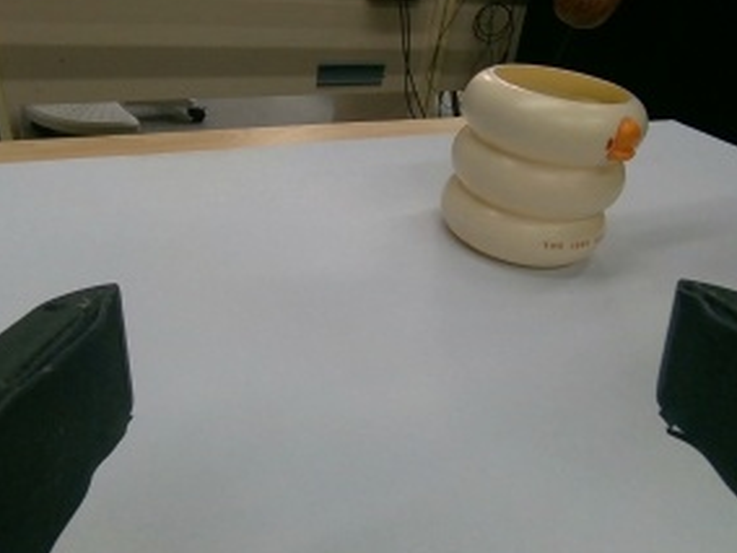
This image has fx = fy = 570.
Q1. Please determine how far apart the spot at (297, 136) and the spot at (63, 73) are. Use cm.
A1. 103.4 centimeters

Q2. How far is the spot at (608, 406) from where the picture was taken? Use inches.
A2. 9.9 inches

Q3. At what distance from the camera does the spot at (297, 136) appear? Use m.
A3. 0.506 meters

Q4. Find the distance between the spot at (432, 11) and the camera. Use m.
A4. 1.564 meters

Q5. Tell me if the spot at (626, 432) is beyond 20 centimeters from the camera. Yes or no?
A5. yes

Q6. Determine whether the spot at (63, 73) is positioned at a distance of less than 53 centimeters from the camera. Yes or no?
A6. no

